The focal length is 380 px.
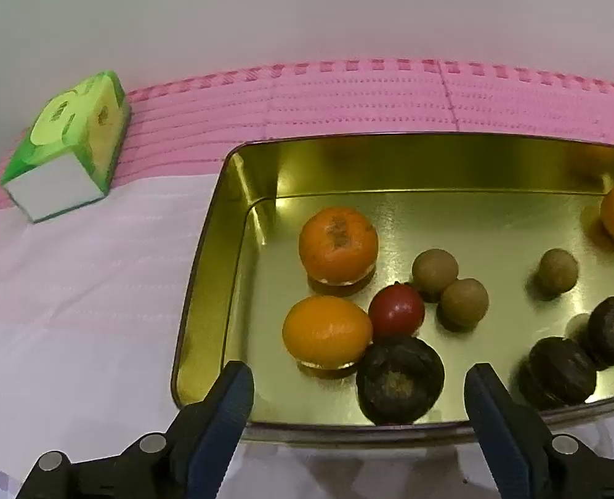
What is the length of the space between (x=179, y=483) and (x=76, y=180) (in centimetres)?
29.1

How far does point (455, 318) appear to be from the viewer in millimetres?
176

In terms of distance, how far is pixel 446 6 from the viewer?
0.29 metres

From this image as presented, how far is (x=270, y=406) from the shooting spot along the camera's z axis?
0.589ft

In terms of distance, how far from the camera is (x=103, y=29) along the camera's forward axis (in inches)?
13.21

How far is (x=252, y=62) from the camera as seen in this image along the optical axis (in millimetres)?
370

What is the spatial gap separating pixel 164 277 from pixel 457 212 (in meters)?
0.19

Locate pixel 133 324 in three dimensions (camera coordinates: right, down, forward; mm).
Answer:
(-111, 45, 221)

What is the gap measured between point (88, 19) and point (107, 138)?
0.570ft

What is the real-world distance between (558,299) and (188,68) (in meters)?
0.41

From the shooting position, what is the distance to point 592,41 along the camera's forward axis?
0.28 m

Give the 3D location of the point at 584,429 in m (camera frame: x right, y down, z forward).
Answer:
(0.142, 0.094, 0.142)

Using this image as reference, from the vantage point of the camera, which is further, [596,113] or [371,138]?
[596,113]

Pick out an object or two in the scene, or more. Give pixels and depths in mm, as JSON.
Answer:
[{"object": "box", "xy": [66, 147], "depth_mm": 253}]

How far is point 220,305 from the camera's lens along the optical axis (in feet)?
0.64

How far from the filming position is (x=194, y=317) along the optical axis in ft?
0.54

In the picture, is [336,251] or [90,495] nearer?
[90,495]

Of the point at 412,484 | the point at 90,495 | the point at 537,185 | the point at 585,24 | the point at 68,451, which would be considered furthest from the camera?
the point at 585,24
